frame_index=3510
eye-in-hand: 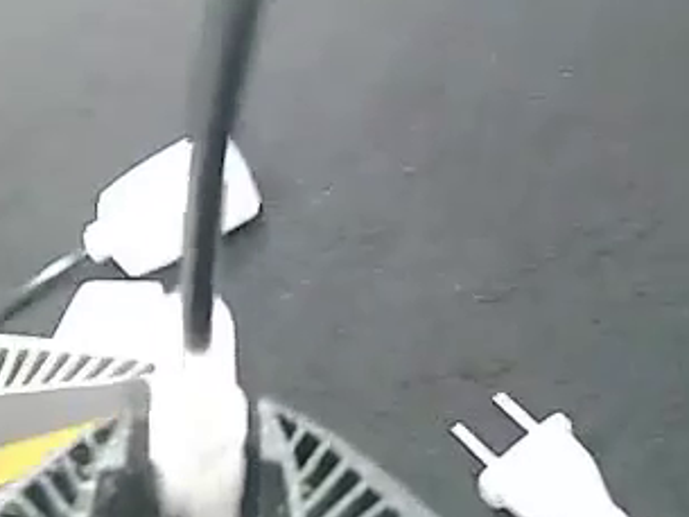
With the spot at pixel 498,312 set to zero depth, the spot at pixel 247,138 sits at 8.1 centimetres.
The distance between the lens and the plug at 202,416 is 11.2 centimetres.
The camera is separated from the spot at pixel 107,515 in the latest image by 10.5 centimetres.
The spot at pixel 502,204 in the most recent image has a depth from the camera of 29.2 centimetres.
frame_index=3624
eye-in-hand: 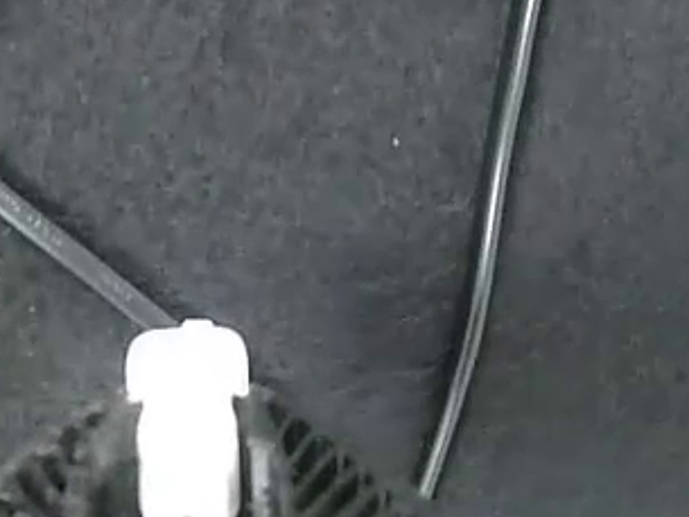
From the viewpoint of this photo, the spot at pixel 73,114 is 16.0 centimetres away.
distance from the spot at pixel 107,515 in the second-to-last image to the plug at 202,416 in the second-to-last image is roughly 1.5 centimetres
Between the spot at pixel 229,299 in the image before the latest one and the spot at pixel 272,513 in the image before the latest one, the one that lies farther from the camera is the spot at pixel 229,299 in the image before the latest one.
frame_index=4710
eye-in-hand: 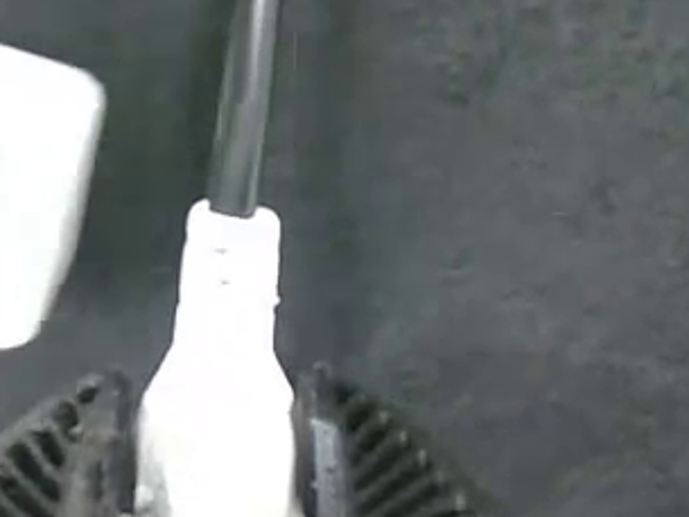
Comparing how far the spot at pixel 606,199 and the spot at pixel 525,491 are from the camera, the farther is the spot at pixel 525,491.
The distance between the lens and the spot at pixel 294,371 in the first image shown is 27.3 centimetres.
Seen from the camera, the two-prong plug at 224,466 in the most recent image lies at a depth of 11.7 centimetres.
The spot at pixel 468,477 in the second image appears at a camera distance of 17.8 centimetres.
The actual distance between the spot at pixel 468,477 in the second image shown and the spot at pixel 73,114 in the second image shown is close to 9.0 centimetres.
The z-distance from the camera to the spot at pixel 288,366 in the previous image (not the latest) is 17.1 centimetres.
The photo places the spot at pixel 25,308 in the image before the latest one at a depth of 16.4 centimetres.
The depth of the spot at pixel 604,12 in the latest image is 11.9 centimetres.
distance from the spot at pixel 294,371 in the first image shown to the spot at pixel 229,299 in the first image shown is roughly 3.8 centimetres
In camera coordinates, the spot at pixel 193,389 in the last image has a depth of 11.6 centimetres.
